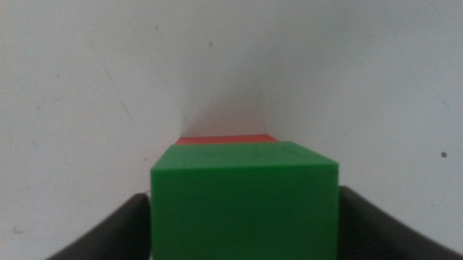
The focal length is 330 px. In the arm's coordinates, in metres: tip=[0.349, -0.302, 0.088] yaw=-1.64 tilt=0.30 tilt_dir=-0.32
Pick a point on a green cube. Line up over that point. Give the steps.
Green cube: at (245, 198)
Going straight down, the gripper lands at: (245, 210)
Offset right in the image ≈ -0.003 m
Offset up in the image ≈ 0.014 m
Image right, in the arm's axes = (cos(yaw), sin(yaw)) = (cos(-1.64), sin(-1.64)) = (-0.069, -0.998)
Image up, in the arm's axes = (-sin(yaw), cos(yaw)) = (0.998, -0.069)
Move = offset right × image right + offset up × image up = -0.003 × (-0.069, -0.998) + 0.014 × (0.998, -0.069) = (0.014, 0.002) m
New position = tip + move = (0.349, -0.302) + (0.014, 0.002) = (0.363, -0.300) m
Distance to move = √(0.014² + 0.002²) = 0.014 m
Lined up already (within 0.02 m)? 0.014 < 0.02, so yes
